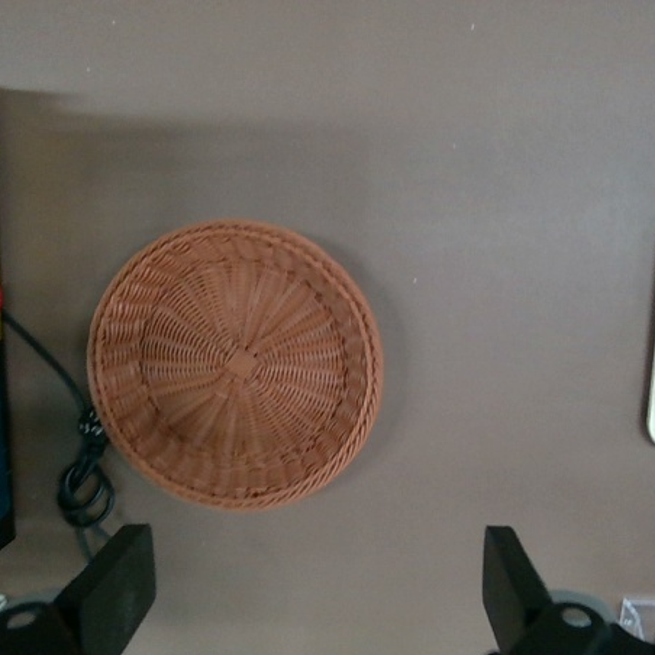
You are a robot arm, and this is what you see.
**Is the arm lined up on the basket seen at (236, 354), give or take 5.1 cm?**
No

**Along the gripper's axis, how far is the basket seen at (236, 354) ahead of the jaws? In centimetres, please.**
Approximately 43.1 cm

